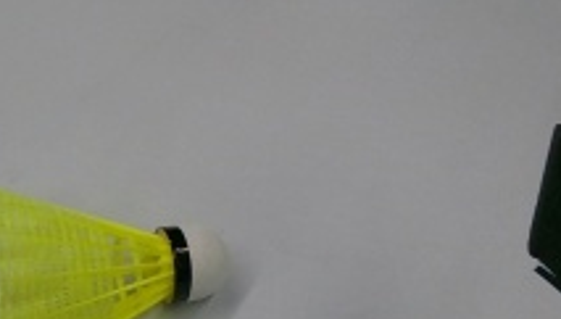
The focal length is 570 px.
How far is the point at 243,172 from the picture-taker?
25.0 cm

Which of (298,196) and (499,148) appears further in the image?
(499,148)

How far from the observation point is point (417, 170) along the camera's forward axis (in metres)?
0.256

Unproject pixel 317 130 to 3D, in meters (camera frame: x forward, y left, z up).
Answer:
(0.270, -0.016, 0.014)

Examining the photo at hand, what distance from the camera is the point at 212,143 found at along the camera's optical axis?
261 millimetres

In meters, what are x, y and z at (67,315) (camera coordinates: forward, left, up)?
(0.161, 0.062, -0.045)

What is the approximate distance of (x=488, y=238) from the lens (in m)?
0.234

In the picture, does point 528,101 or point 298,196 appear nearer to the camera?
point 298,196

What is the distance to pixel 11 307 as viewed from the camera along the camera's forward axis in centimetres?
14.7

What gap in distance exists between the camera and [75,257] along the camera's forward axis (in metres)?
0.167

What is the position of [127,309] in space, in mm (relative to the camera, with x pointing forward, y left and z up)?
(179, 49, -48)

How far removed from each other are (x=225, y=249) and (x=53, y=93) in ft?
0.455

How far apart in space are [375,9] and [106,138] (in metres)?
0.176

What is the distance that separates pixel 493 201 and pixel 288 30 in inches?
5.70

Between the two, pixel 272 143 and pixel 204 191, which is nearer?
pixel 204 191

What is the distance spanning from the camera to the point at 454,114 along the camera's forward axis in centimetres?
28.2

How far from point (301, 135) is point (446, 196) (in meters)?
0.067

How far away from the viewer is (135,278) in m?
0.179

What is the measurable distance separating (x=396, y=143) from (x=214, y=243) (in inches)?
4.25

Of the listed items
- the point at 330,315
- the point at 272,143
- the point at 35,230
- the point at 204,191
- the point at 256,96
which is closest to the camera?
the point at 35,230

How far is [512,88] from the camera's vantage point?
29.7 centimetres

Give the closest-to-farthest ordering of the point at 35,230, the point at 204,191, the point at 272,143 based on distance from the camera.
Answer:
the point at 35,230, the point at 204,191, the point at 272,143

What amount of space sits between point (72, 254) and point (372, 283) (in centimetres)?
10.9
